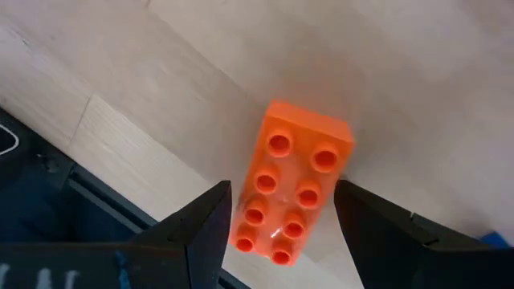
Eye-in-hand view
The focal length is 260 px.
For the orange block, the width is 0.032 m.
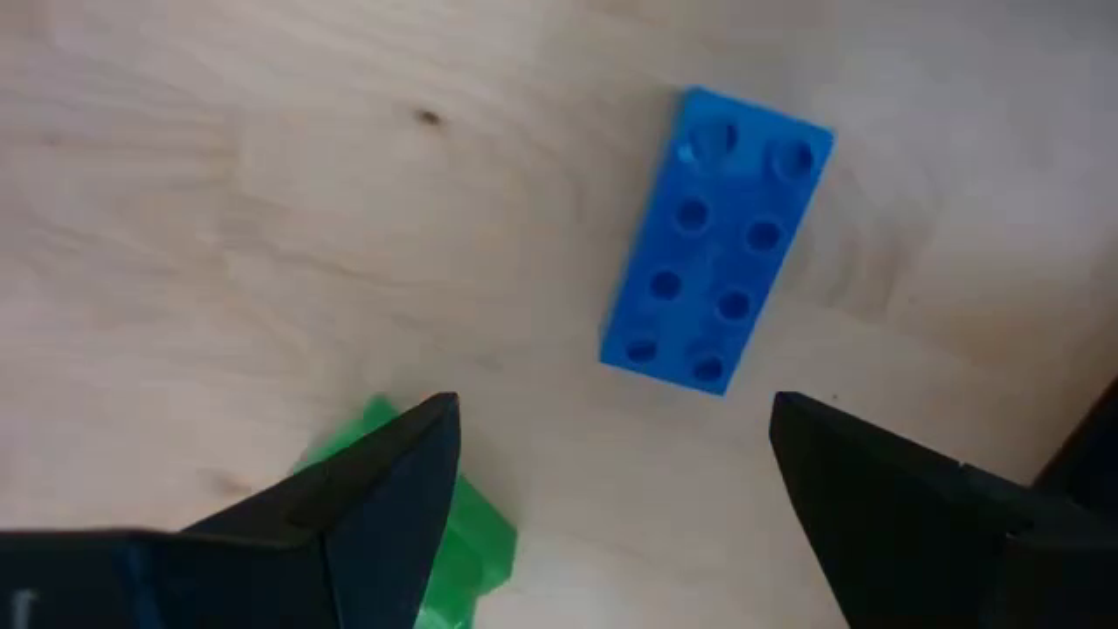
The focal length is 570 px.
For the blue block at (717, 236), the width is 0.031 m.
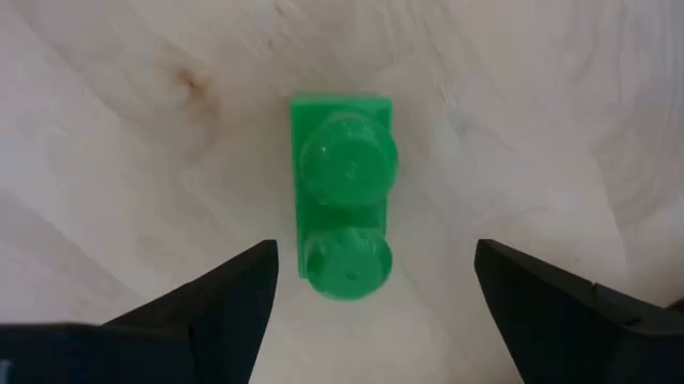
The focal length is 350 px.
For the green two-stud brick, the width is 0.028 m.
